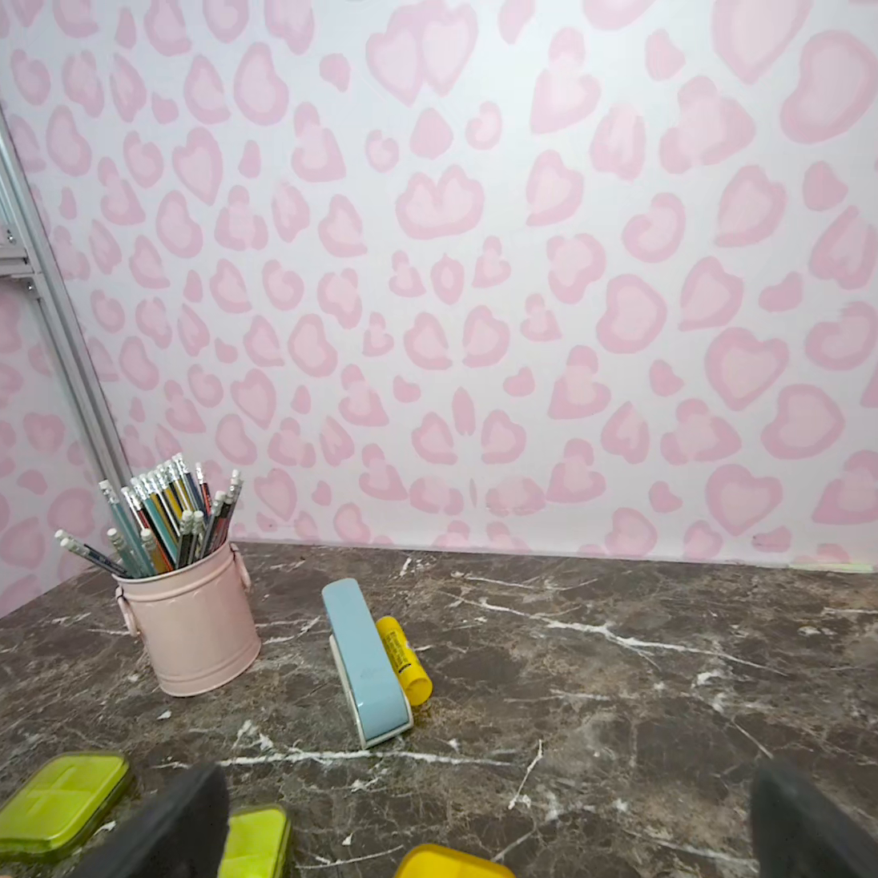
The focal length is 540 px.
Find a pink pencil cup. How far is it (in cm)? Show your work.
Pixel: (187, 615)
Edges: (177, 570), (214, 687)
Apparent size = √((214 - 177)² + (687 - 570)²) = 123 px
True size ≈ 11.1 cm
Depth = focal length · true size / apparent size = 540 · 11.1 / 123 = 48.7 cm
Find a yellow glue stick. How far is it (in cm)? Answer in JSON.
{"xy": [417, 689], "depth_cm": 43.7}
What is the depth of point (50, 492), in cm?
78.5
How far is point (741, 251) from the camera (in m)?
0.50
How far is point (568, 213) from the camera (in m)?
0.54
